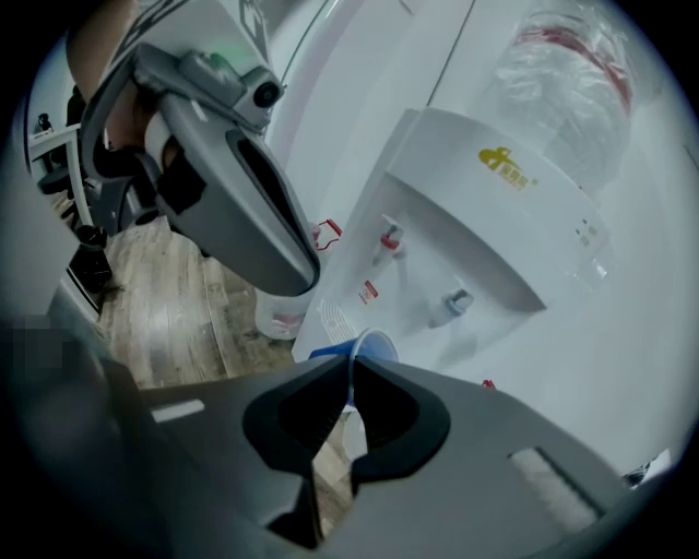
the surface at (x=441, y=173) camera range: 0.15 m
viewer distance to the red tap at pixel (x=387, y=242): 0.20 m
lens-to-blue tap at pixel (x=454, y=304) distance: 0.15 m
est. distance the red tap at pixel (x=387, y=242) to the surface at (x=322, y=361): 0.15 m
